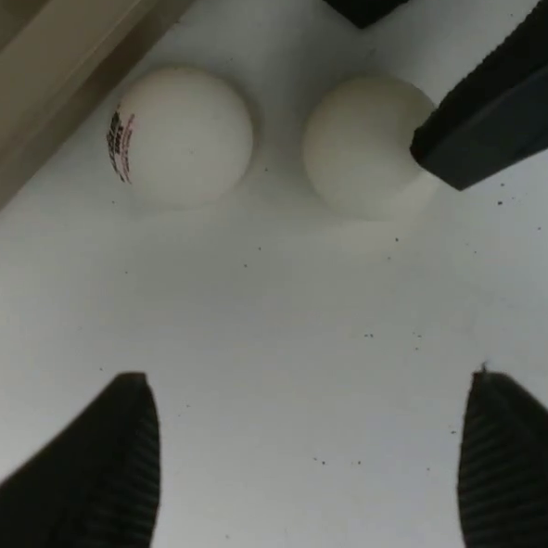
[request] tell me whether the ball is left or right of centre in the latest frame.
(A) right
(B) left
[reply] B
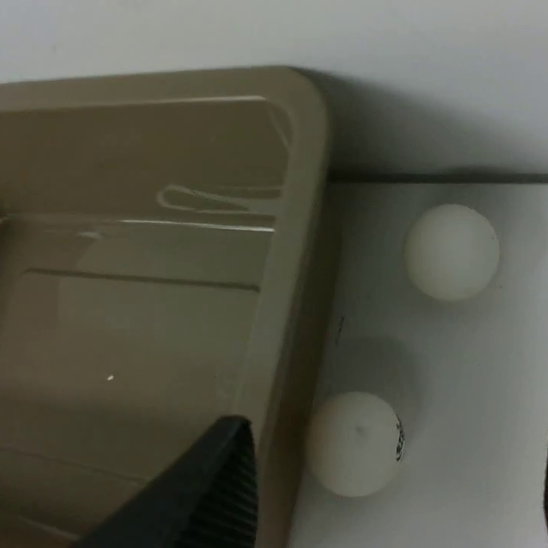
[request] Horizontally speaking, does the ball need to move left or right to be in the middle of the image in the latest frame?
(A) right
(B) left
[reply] B
